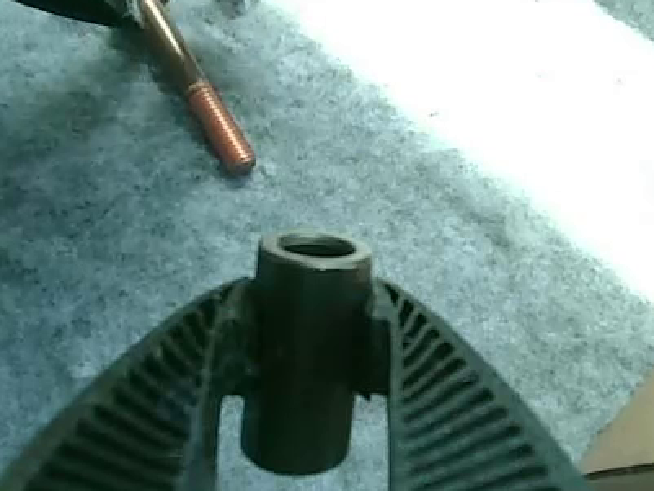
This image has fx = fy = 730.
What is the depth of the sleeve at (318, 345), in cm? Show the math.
True span ≈ 4.2 cm
Edges: (303, 475), (331, 234)
Span in the image = √((331 − 303)² + (475 − 234)²) = 243 px
Distance from the camera = focal length × true span ÷ span in the image = 730 × 4.2 ÷ 243 = 12.6 cm
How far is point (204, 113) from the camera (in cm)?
22.3
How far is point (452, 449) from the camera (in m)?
0.09
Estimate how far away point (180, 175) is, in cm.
21.9
